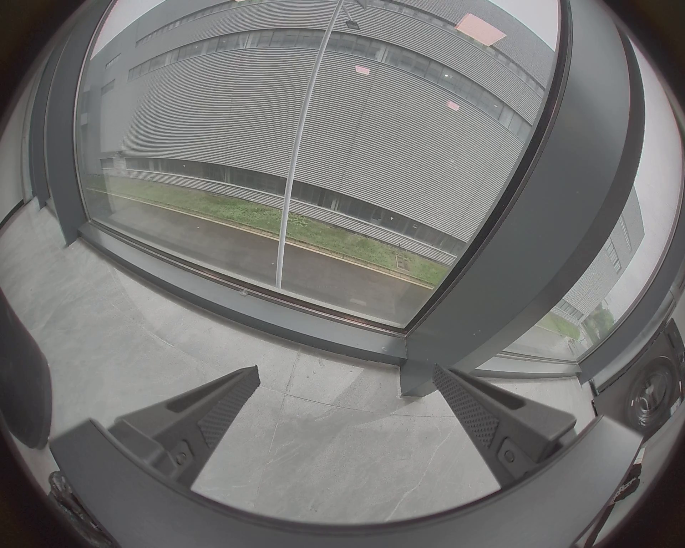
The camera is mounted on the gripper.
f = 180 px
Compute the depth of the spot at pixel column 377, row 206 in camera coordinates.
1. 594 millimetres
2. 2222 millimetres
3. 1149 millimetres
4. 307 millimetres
4
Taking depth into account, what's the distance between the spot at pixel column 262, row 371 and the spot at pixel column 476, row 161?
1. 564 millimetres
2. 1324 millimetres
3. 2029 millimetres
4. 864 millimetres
1
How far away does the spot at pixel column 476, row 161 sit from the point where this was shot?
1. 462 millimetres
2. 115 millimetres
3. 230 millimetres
3
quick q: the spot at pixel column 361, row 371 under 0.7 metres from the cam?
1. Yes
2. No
1
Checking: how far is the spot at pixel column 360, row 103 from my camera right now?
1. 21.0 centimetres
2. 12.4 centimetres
1
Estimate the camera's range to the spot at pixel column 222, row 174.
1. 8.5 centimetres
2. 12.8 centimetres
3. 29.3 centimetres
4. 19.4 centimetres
3
